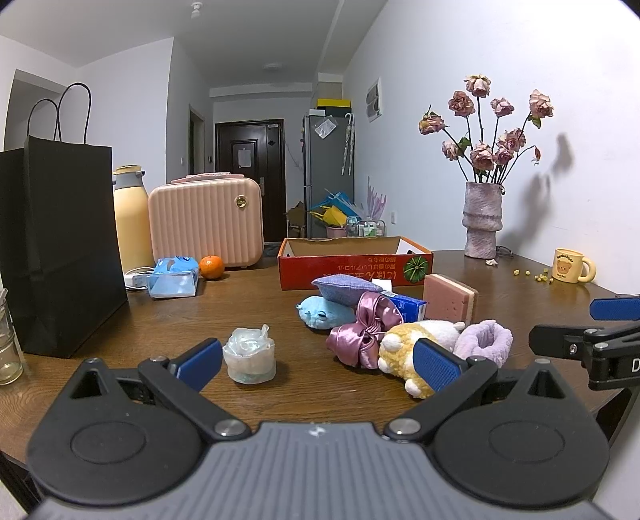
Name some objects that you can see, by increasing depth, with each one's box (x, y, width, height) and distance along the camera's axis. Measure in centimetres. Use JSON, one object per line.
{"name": "yellow plush toy", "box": [378, 320, 87, 79], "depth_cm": 30.2}
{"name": "purple fluffy scrunchie", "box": [453, 320, 60, 47], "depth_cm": 30.6}
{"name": "purple satin bow", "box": [326, 292, 77, 77], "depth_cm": 32.4}
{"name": "blue tissue pack", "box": [382, 291, 45, 32], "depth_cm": 39.6}
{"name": "blue plush toy", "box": [296, 296, 60, 34], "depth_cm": 42.2}
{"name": "blue tissue pack", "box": [147, 256, 52, 42], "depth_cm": 56.2}
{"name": "yellow mug", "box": [552, 248, 44, 35], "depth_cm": 58.9}
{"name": "red cardboard box", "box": [278, 237, 155, 53], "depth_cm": 60.8}
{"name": "orange fruit", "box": [199, 256, 25, 24], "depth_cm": 67.9}
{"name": "pink suitcase", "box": [149, 177, 115, 90], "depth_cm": 72.8}
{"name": "pink ceramic vase", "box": [462, 182, 41, 77], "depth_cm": 80.6}

